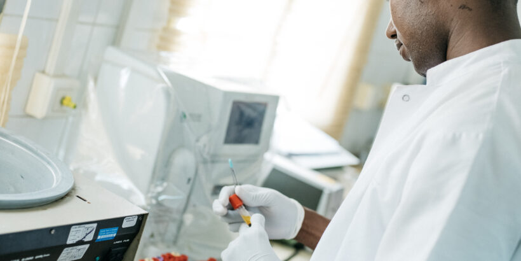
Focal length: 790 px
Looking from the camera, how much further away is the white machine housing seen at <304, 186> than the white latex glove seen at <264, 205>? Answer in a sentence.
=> Measured from the camera, the white machine housing seen at <304, 186> sits behind the white latex glove seen at <264, 205> by 0.50 metres.
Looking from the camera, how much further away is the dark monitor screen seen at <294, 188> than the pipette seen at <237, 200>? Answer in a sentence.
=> Measured from the camera, the dark monitor screen seen at <294, 188> sits behind the pipette seen at <237, 200> by 0.56 metres.
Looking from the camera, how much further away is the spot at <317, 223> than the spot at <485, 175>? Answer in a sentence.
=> Measured from the camera, the spot at <317, 223> sits behind the spot at <485, 175> by 0.38 metres.
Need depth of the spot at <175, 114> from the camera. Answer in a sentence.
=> From where the picture was taken, the spot at <175, 114> is about 1.46 metres away.
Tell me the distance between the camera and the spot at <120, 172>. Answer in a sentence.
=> By my estimate, the spot at <120, 172> is 1.49 metres from the camera.
